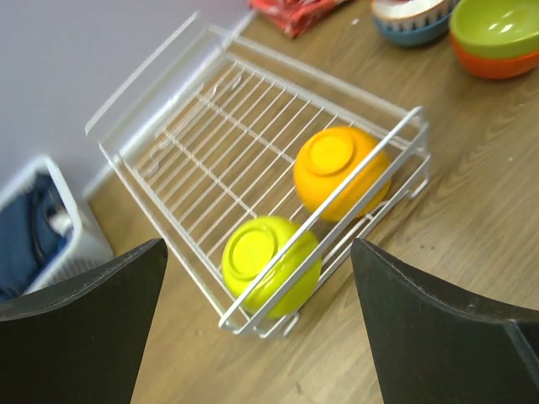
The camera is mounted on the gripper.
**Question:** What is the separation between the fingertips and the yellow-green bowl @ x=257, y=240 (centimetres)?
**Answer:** About 19.1 cm

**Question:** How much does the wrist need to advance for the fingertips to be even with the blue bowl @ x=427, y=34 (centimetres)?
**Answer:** About 37.4 cm

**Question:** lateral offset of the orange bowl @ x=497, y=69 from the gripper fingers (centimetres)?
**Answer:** Right by 25.9 cm

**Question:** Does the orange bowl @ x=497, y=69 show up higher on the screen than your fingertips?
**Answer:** Yes

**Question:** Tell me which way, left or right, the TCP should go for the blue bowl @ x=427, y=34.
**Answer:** Right

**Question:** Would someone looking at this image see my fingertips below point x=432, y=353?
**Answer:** No

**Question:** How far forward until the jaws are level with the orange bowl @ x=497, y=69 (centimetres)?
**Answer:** About 27.0 cm

